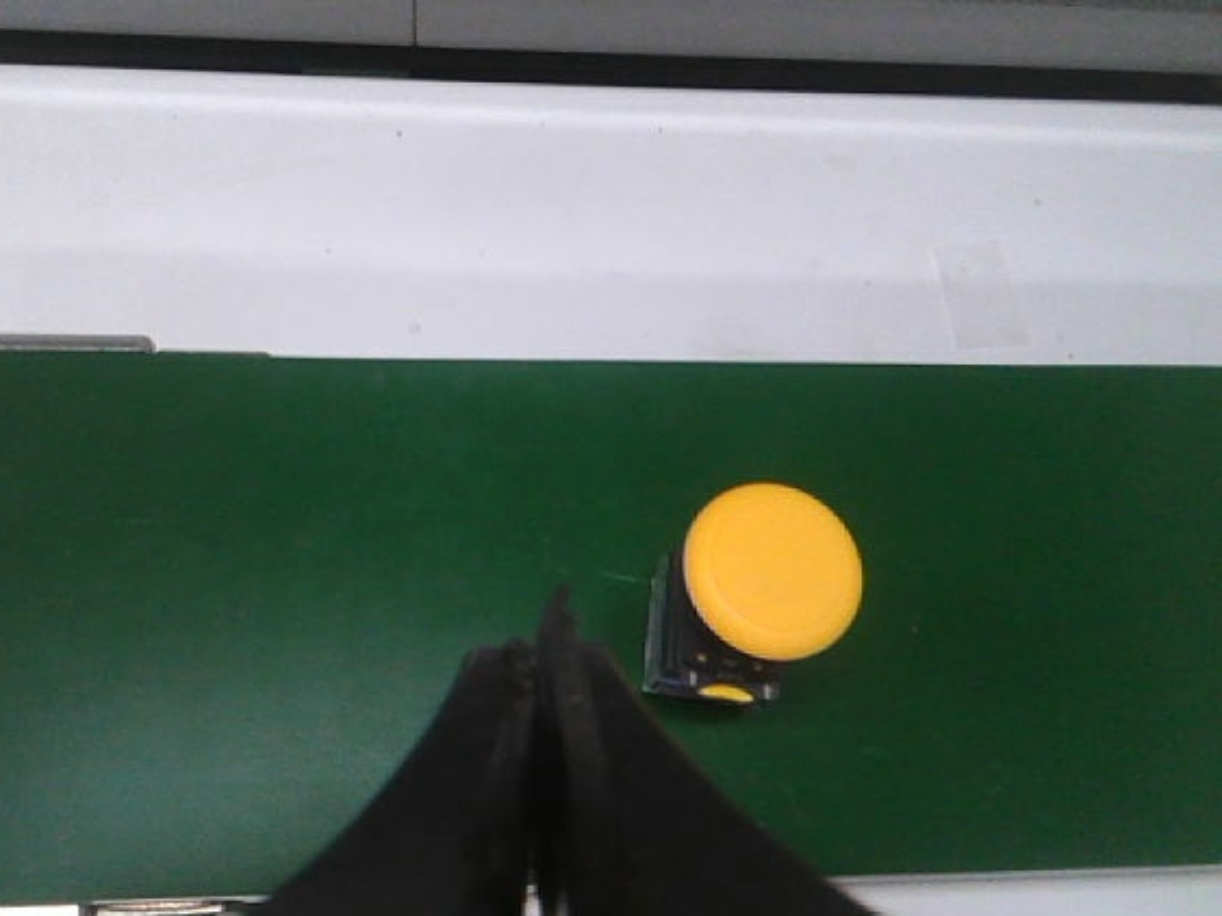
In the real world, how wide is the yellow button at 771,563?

about 4.0 cm

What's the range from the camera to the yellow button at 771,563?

about 24.4 cm

